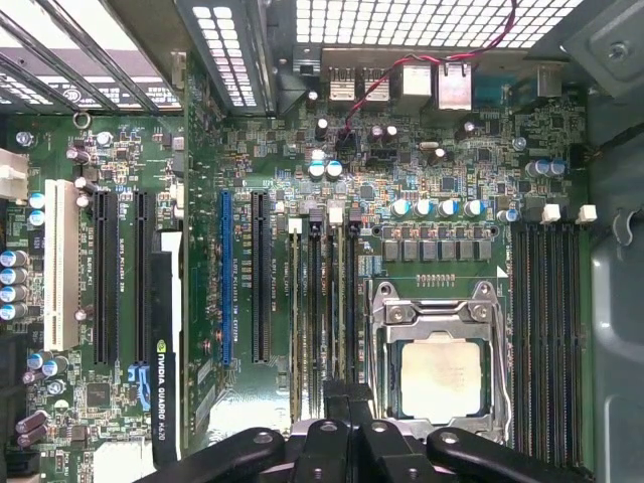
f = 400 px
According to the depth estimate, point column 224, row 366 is 0.213 m from the camera.
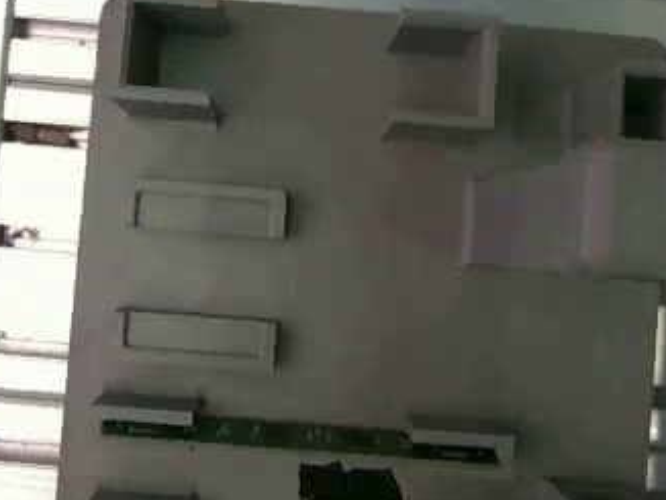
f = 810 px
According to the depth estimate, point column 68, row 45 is 0.300 m from the camera.
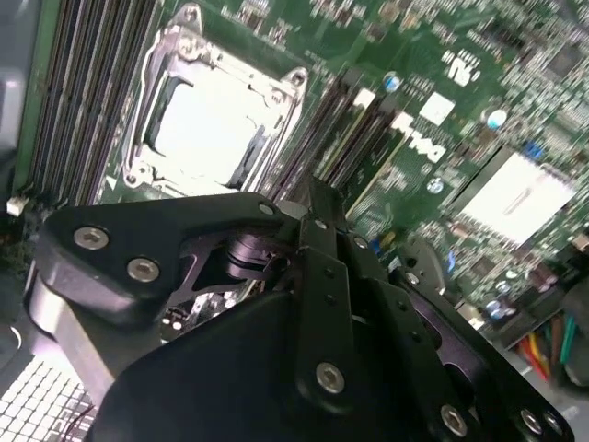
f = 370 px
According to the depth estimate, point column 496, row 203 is 0.192 m from the camera.
